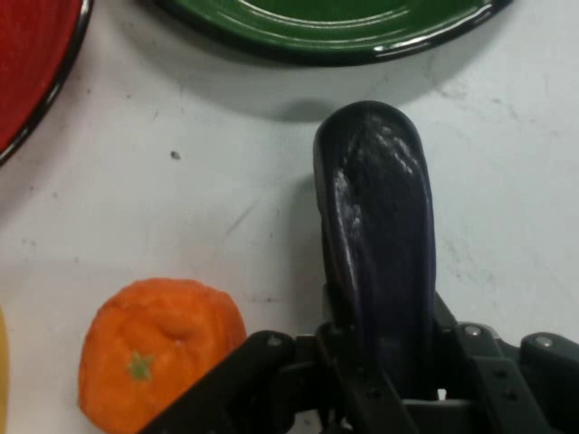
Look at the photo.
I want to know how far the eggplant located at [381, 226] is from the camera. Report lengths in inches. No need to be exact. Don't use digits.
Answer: Six inches
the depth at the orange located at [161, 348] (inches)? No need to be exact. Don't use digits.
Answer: Seven inches
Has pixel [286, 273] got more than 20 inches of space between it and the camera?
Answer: No
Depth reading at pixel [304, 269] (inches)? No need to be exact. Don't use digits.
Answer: Nine inches
